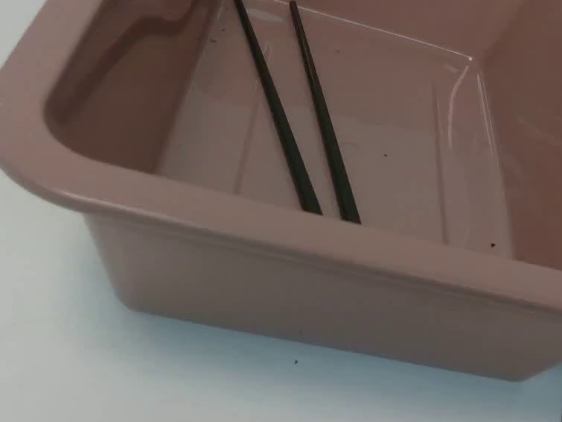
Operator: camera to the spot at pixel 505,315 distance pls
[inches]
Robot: Somewhere near 7.9 inches.
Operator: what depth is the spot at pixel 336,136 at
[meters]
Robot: It's 0.331 meters away.
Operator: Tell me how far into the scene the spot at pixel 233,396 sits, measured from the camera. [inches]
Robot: 9.1 inches.
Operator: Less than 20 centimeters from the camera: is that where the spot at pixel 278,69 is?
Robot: No.
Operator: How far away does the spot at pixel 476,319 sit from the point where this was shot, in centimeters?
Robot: 20.6 centimeters from the camera.
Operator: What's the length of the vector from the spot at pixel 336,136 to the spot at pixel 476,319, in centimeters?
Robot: ~14.7 centimeters
